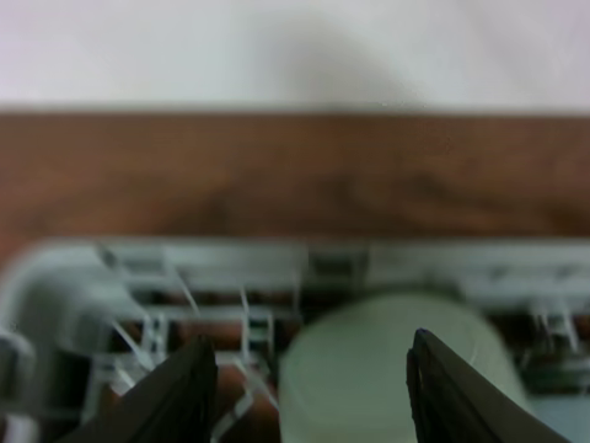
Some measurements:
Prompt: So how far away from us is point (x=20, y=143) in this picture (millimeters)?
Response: roughly 318 millimeters

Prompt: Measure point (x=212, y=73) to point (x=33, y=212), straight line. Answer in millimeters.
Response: roughly 167 millimeters

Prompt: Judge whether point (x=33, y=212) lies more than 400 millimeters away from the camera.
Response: no

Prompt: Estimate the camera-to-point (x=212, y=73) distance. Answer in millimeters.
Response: roughly 307 millimeters

